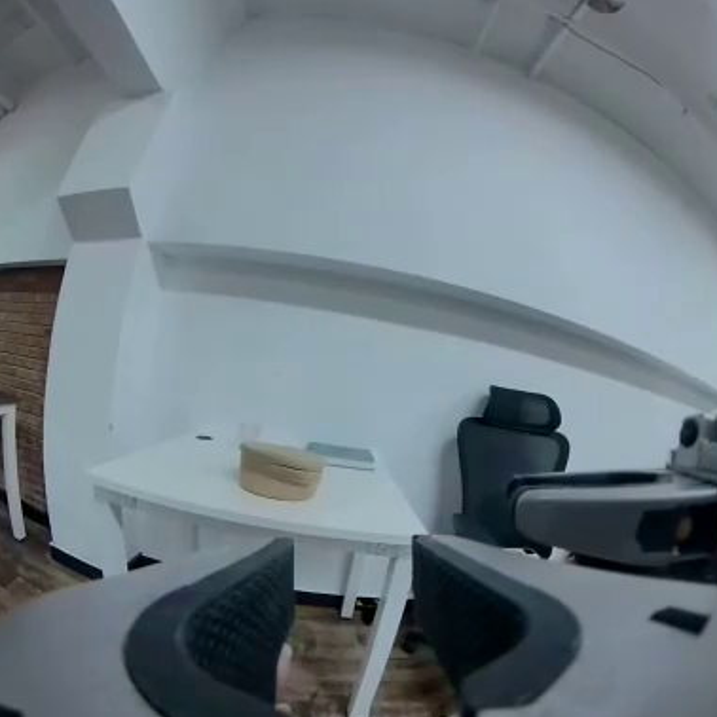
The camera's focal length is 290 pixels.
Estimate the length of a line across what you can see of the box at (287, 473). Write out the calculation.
Real size ≈ 19.2 cm
Opposite edges: (240, 466), (319, 479)
Apparent size = √((319 - 240)² + (479 - 466)²) = 80 px
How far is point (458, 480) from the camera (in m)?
1.171
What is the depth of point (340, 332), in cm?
111.3
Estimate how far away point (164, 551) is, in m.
1.112
